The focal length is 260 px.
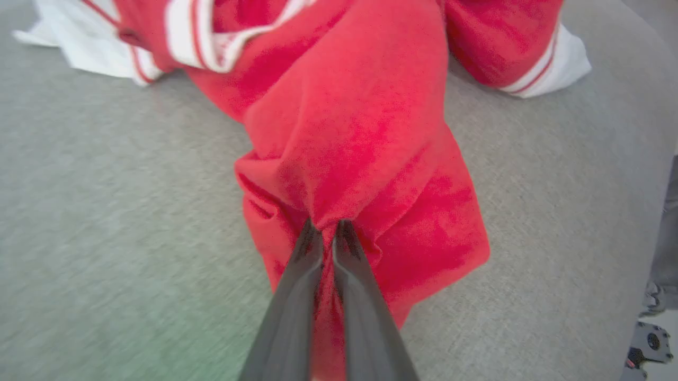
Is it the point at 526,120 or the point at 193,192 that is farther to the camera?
the point at 526,120

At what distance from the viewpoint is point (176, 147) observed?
0.124 meters

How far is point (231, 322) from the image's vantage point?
0.099 meters

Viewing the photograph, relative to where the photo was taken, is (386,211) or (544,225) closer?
(386,211)

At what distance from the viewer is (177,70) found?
14.4 centimetres

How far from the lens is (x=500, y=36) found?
0.151 m

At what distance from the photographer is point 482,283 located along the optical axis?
0.129 m

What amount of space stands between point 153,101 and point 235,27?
5.8 cm

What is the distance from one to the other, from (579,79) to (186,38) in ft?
0.963

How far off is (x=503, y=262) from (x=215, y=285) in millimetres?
140

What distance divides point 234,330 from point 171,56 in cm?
12.6

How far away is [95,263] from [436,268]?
0.140 meters

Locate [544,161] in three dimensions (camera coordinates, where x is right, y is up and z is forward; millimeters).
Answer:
(139, 16, 168)

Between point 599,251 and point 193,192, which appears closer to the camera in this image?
point 193,192

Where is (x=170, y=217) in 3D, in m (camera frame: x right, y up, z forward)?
(-0.070, -0.014, 0.110)

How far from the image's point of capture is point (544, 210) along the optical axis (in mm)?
154

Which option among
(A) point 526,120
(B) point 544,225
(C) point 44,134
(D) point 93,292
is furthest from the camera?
(A) point 526,120

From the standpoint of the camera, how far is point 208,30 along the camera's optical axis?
11.5 centimetres

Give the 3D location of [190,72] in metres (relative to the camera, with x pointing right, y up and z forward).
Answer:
(-0.073, 0.057, 0.130)

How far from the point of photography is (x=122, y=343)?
0.091m

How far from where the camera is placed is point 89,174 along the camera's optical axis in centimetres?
11.3

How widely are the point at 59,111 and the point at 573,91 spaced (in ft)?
1.138

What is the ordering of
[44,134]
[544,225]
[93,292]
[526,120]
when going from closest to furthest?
[93,292], [44,134], [544,225], [526,120]
